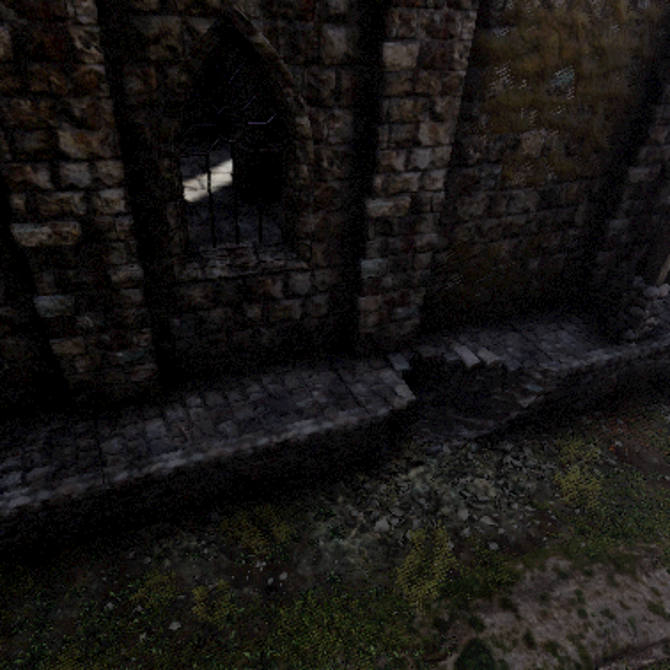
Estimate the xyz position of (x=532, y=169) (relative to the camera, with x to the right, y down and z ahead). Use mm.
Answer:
(3364, -2755, 10084)

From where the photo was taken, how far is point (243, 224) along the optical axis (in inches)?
493

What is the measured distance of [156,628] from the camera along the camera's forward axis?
6798 mm

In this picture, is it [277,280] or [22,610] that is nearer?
[22,610]

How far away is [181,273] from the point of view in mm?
8361

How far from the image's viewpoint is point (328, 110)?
8.00 m

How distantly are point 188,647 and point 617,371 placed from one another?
9.08m

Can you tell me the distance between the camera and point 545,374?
1031 cm

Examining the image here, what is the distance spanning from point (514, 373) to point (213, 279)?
560 cm

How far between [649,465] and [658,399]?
7.50 ft

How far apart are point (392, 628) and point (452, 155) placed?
23.1 feet

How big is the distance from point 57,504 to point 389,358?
5.80 m

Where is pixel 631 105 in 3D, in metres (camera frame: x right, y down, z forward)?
(5.05, -3.83, 10.20)

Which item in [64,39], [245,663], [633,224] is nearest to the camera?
[64,39]

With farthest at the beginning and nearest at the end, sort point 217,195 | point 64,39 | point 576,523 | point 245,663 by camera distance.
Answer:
1. point 217,195
2. point 576,523
3. point 245,663
4. point 64,39

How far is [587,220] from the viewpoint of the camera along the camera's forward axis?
445 inches

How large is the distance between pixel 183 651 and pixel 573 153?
9.86m

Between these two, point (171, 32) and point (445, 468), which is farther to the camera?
point (445, 468)

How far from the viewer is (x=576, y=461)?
1016cm

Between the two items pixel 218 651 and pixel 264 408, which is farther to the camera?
pixel 264 408

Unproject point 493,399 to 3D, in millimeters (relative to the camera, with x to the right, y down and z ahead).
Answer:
(2974, 1268, 10610)

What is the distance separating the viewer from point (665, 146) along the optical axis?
419 inches

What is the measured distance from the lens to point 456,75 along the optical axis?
26.9 ft
